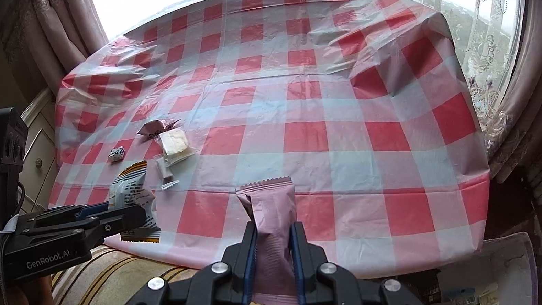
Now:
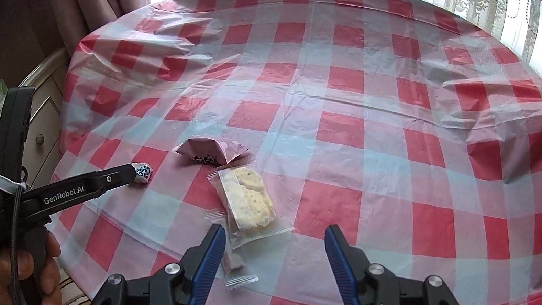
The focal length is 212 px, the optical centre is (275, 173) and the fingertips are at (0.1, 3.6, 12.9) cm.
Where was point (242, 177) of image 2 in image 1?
[172, 133]
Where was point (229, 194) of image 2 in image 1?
[164, 142]
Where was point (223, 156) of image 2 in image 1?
[163, 127]
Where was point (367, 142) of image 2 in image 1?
[255, 98]
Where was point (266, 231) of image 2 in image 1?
[183, 154]
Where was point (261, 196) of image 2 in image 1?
[181, 139]
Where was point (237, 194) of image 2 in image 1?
[168, 141]
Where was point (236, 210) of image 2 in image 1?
[167, 148]
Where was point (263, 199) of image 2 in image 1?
[182, 140]
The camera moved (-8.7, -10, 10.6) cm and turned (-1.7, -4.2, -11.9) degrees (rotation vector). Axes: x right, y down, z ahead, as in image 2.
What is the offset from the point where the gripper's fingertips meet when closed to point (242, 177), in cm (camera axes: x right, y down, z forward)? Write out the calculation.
In image 1: (172, 133)
Lens distortion: too large to triangulate
Depth by eye ≈ 19.1 cm
Right of the camera = (x − centre x) × depth ÷ focal length = (242 − 275) × 19.1 ÷ 212 = -3.0 cm
Down from the camera = (y − centre y) × depth ÷ focal length = (177 − 173) × 19.1 ÷ 212 = 0.4 cm
From the fingertips = (right, down, depth) − fingertips = (-3.0, 0.4, 19.1) − (0.1, 3.6, 12.9) = (-3.1, -3.2, 6.2) cm
Between the fingers? no
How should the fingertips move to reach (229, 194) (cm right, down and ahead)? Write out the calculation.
In image 1: (164, 142)
Lens distortion: too large to triangulate
Depth by eye ≈ 17.4 cm
Right of the camera = (x − centre x) × depth ÷ focal length = (229 − 275) × 17.4 ÷ 212 = -3.8 cm
Down from the camera = (y − centre y) × depth ÷ focal length = (194 − 173) × 17.4 ÷ 212 = 1.7 cm
From the fingertips = (right, down, depth) − fingertips = (-3.8, 1.7, 17.4) − (0.1, 3.6, 12.9) = (-3.9, -1.9, 4.5) cm
Between the fingers? no
